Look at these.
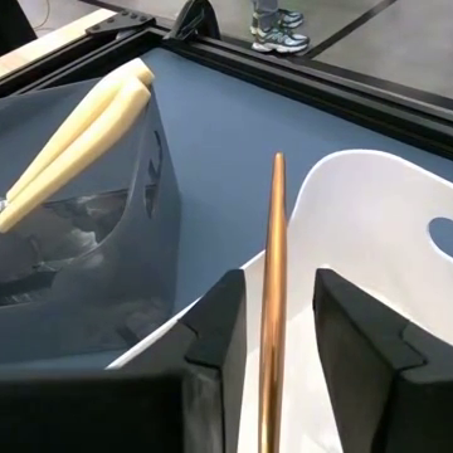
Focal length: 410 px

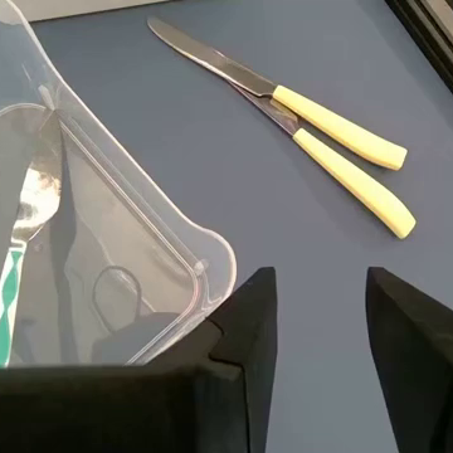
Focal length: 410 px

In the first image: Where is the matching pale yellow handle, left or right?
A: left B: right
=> A
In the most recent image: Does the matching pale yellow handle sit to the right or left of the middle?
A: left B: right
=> B
